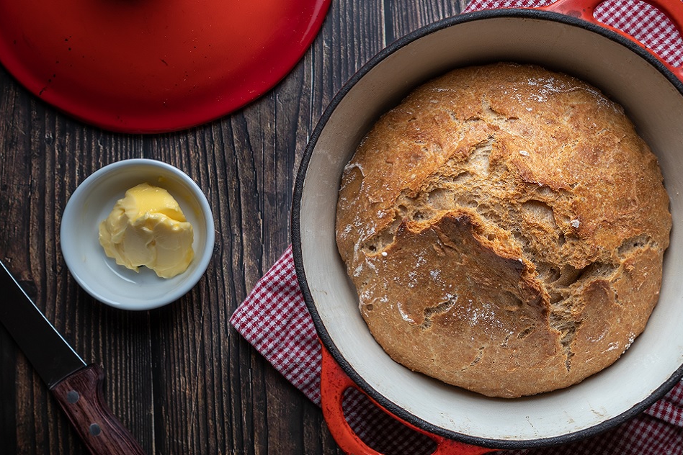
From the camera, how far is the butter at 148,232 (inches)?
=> 20.1 in, roughly.
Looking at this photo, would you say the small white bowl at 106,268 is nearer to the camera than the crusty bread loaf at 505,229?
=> no
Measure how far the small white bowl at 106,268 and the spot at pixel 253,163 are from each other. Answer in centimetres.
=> I get 11.4 cm.
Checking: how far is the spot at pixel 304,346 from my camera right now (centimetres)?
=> I'd estimate 53.4 cm.
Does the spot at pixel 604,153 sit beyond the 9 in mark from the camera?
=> yes
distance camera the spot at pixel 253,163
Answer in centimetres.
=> Looks like 54.1 cm.
